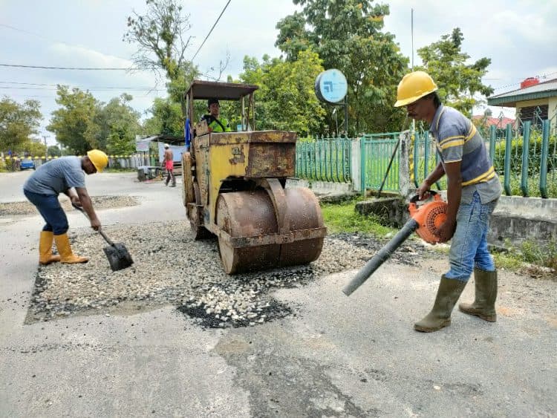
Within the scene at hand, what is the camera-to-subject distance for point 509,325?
3205 millimetres

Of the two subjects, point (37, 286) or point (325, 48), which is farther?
point (325, 48)

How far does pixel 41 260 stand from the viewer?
5.36 m

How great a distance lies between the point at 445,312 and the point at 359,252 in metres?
2.37

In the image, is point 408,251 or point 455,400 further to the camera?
point 408,251

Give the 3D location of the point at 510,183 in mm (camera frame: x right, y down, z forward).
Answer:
(3246, -353, 5676)

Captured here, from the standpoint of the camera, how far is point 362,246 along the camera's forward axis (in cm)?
586

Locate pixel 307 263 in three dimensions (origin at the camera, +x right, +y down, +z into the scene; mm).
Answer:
(339, 651, 4805)

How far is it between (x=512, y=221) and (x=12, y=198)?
14.6 m

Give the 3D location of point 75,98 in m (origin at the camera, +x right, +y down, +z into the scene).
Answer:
(-22.51, -12.26, 44.97)

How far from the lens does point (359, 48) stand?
73.0 feet

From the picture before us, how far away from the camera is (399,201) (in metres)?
7.57

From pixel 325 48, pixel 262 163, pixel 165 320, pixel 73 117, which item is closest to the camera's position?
pixel 165 320

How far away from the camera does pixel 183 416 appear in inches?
87.9

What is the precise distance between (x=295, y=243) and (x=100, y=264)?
2640 mm

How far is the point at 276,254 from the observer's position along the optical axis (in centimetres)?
445

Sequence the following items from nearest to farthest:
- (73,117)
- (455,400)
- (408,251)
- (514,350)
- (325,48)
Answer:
(455,400), (514,350), (408,251), (325,48), (73,117)

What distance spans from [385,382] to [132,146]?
39638 millimetres

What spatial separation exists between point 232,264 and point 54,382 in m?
2.04

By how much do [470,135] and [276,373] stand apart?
7.02 ft

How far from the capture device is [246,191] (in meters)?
4.73

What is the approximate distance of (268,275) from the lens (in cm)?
452

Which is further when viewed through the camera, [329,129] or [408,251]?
[329,129]
